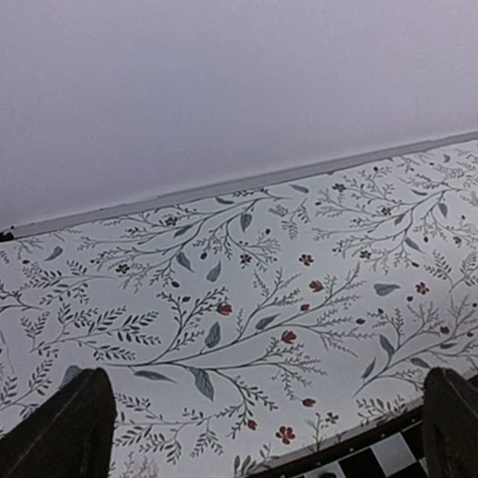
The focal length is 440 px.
Which way should I jog the tool to line it up with the checkered board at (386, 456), left or right? Answer in JSON.
Answer:
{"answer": "right"}
To point directly at the checkered board, which way does the arm need to shift in the wrist camera view, upward or downward? Answer in JSON.
Answer:
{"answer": "down"}
How far forward until the jaws are level with the checkered board in m? Answer in JSON.
Answer:
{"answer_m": 0.116}
Are my fingertips within 0.74 m of the floral cloth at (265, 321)? Answer in JSON.
Answer:
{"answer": true}
